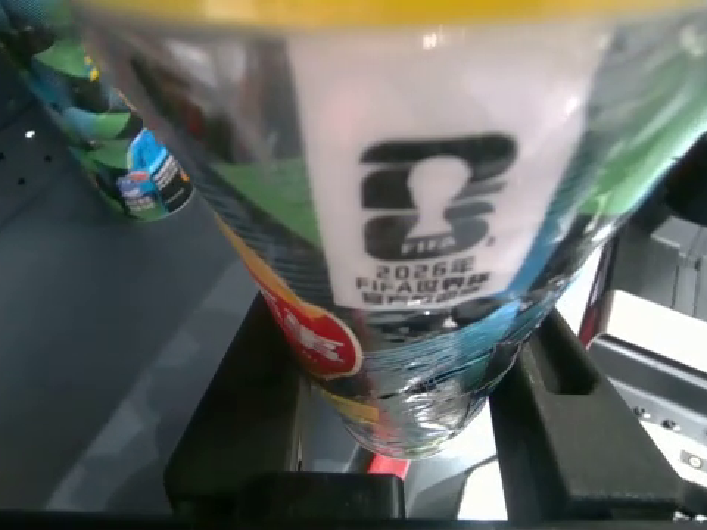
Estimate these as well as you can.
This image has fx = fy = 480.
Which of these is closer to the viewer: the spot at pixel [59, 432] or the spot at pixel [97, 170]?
the spot at pixel [59, 432]
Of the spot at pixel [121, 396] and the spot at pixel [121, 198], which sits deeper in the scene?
the spot at pixel [121, 198]
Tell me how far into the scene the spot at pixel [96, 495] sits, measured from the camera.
~9.4 inches
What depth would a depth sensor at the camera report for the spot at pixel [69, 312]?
~11.6 inches
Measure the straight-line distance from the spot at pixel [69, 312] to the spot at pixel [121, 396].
~2.7 inches
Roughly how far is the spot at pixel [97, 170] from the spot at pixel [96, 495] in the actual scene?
~7.4 inches
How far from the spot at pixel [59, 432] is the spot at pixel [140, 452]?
~1.8 inches
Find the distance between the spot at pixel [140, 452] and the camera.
~9.9 inches
